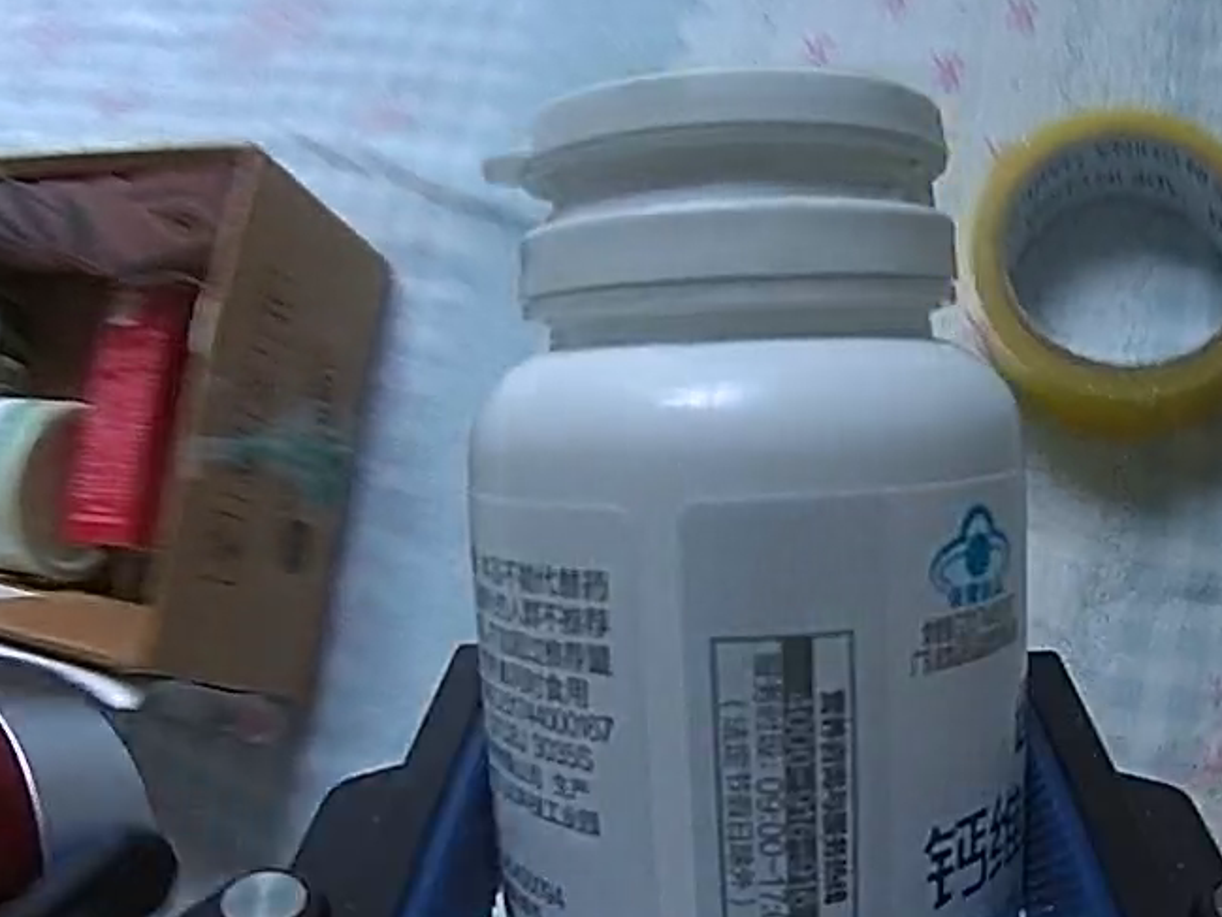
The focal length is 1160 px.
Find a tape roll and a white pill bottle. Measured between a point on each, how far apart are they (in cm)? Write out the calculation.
Tape roll: at (1098, 157), depth ≈ 34.2 cm
White pill bottle: at (752, 507), depth ≈ 7.7 cm
Gap in the image plane ≈ 13.4 cm
Depth gap = 34.2 − 7.7 = 26.5 cm
Straight-line distance = √(gap in the image plane² + depth gap²) = √(13.4² + 26.5²) = 29.7 cm
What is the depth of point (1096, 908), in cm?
7.8
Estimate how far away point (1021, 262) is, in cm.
36.3
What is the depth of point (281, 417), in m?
0.344
